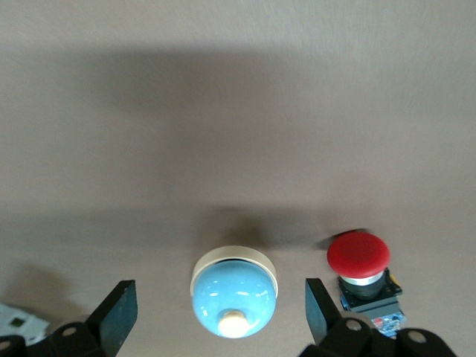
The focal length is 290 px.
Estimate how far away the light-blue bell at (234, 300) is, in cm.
18.7
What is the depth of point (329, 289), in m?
0.221
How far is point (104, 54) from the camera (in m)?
0.154
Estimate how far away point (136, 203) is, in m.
0.191
